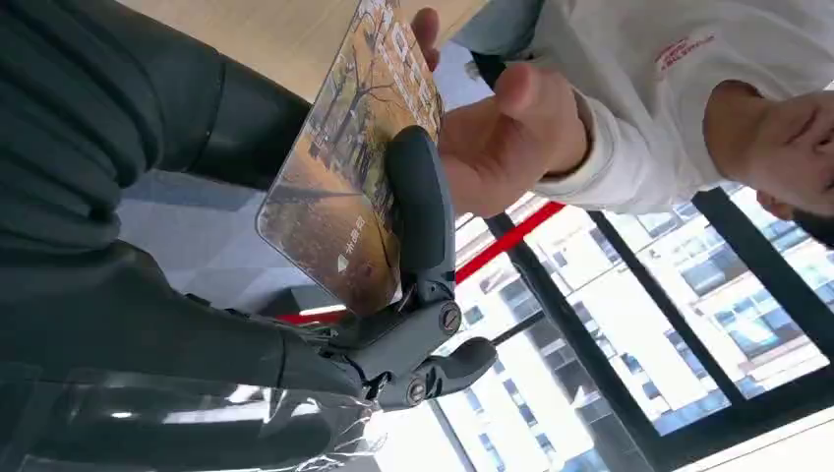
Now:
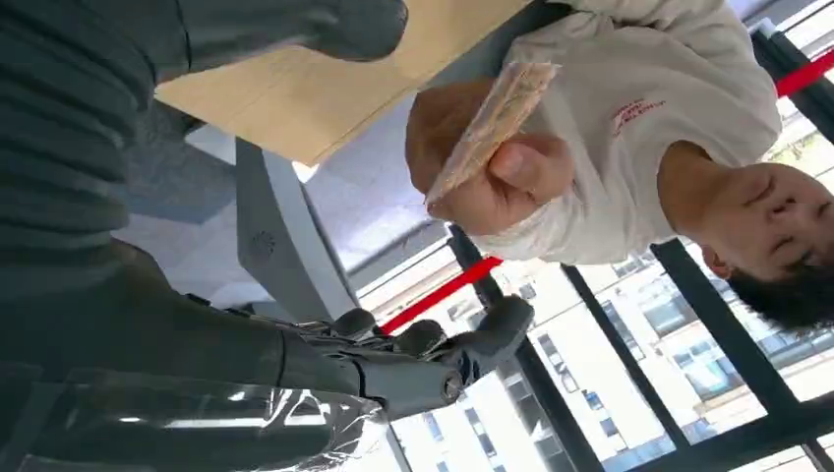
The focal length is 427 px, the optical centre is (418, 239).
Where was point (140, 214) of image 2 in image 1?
[176, 205]
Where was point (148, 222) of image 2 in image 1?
[183, 214]
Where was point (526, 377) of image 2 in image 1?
[568, 342]
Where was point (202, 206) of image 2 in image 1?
[232, 194]
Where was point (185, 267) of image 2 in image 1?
[220, 256]
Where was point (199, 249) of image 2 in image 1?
[232, 237]
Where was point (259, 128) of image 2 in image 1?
[307, 81]
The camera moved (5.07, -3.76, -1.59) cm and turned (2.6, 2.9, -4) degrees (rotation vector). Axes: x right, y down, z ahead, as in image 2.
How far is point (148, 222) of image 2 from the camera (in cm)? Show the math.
Same point in image 1: (183, 214)
Lens distortion: small
Corrected for the turn = (183, 214) rotated by (-2.6, -2.9, 4) degrees = (156, 215)
Disparity in x = 156 - 148 = 8 px, too small to triangulate
Estimated depth ≈ 188.3 cm
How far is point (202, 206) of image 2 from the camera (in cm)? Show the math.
Same point in image 1: (232, 194)
Lens distortion: small
Corrected for the turn = (232, 194) rotated by (-2.6, -2.9, 4) degrees = (210, 199)
Disparity in x = 210 - 202 = 8 px, too small to triangulate
Estimated depth ≈ 196.9 cm
